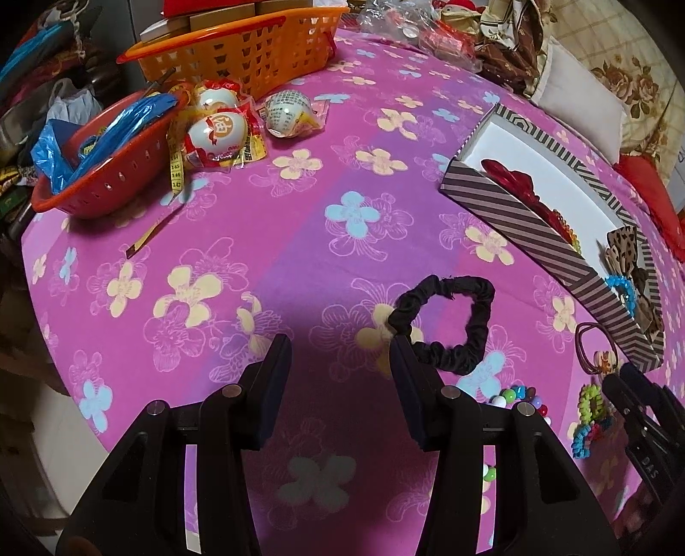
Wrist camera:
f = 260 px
What's the camera depth reading for the yellow tape measure?
0.167 metres
Give the depth of the black scrunchie relative to the camera.
0.150 metres
Which is farther away in this picture, pixel (317, 294) or pixel (311, 475)?
pixel (317, 294)
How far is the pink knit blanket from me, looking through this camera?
can't see any pink knit blanket
